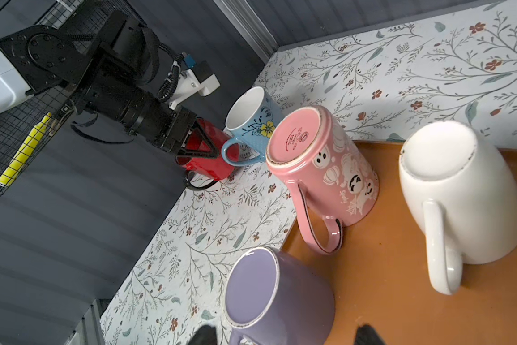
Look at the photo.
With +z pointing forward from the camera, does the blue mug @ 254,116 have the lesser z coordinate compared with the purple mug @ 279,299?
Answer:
No
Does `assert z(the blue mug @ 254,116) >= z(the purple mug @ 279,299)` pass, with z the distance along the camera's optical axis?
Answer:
Yes
